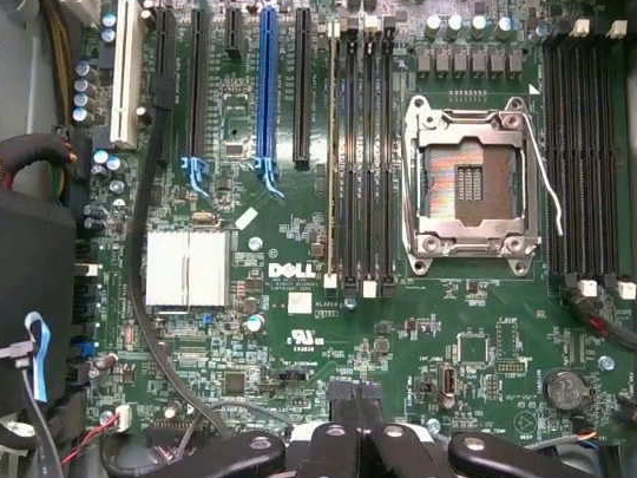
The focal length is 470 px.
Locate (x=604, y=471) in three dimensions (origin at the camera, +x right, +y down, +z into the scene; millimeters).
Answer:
(165, 134, 258)

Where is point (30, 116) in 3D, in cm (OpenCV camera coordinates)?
(-15.4, -6.6, 25.1)

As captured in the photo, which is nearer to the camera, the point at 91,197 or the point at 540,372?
the point at 540,372

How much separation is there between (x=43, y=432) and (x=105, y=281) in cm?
11.5

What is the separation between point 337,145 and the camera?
268 millimetres

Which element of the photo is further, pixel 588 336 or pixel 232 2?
pixel 232 2

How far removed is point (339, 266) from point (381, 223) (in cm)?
3.4

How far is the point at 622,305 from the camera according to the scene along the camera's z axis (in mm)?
254

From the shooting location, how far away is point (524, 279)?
25.7 centimetres

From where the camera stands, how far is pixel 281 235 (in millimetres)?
266

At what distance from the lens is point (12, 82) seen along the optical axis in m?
0.238

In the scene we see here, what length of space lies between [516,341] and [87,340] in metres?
0.240

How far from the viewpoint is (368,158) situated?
0.873ft

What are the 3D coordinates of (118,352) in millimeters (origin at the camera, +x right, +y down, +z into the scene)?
(-114, 65, 263)

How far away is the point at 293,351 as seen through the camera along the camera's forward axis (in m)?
0.258

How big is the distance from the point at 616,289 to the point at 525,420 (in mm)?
88

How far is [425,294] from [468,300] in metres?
0.025

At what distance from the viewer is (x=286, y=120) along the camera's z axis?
273 millimetres

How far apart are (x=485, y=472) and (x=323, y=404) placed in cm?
17.0

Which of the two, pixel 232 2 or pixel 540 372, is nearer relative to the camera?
pixel 540 372

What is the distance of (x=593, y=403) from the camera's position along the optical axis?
249 mm
